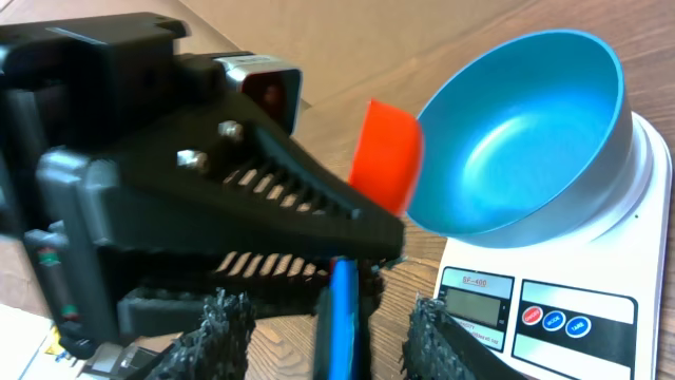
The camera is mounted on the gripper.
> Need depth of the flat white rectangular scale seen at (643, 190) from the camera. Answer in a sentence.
That's 21.9 cm.
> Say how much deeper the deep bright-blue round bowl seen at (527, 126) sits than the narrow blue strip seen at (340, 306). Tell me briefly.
21.7 cm, approximately.
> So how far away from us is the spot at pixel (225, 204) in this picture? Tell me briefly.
Maybe 8.0 cm.
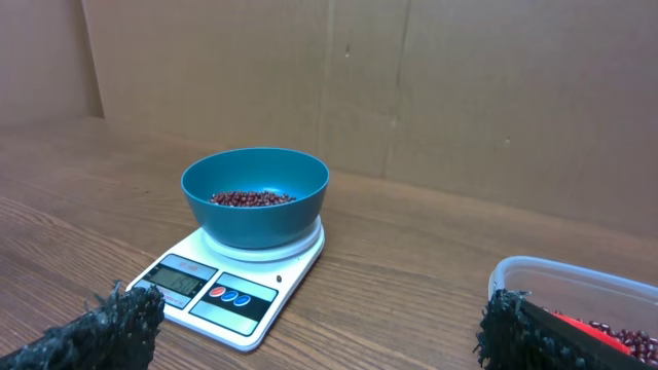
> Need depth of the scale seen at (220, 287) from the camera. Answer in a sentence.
That's 33.2 cm.
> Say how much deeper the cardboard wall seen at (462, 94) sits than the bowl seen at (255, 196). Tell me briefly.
10.7 cm, approximately.
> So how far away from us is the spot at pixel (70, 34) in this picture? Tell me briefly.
Maybe 85.6 cm.
